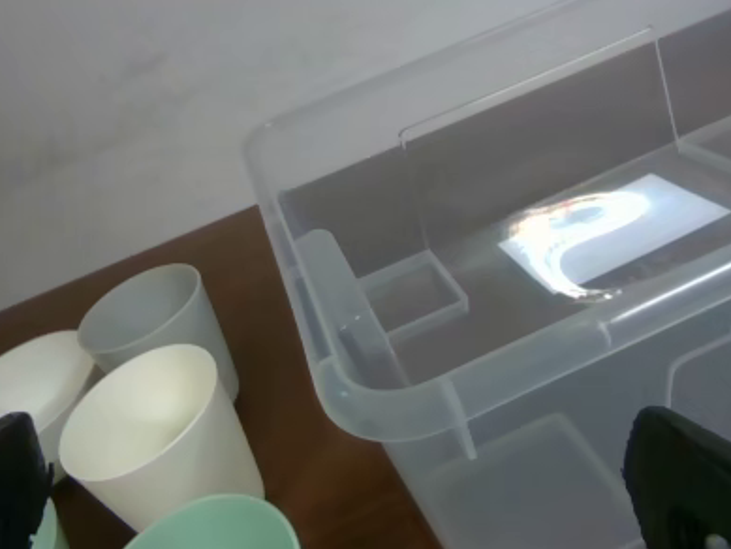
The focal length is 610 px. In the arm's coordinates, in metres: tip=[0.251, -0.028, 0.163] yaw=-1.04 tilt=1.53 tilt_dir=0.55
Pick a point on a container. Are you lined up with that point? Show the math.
Container: pixel (606, 215)
Going straight down, the gripper lands: below the image
Offset right in the image ≈ 0.131 m
Offset up in the image ≈ 0.296 m
Image right, in the arm's axes = (cos(yaw), sin(yaw)) = (cos(-1.04), sin(-1.04)) = (0.506, -0.862)
Image up, in the arm's axes = (-sin(yaw), cos(yaw)) = (0.862, 0.506)
Move = offset right × image right + offset up × image up = 0.131 × (0.506, -0.862) + 0.296 × (0.862, 0.506) = (0.321, 0.037) m
Goal = tip + move = (0.251, -0.028) + (0.321, 0.037) = (0.572, 0.009) m
Distance to move = √(0.321² + 0.037²) = 0.323 m
Lined up (within 0.02 m)? 0.323 ≥ 0.02, so no
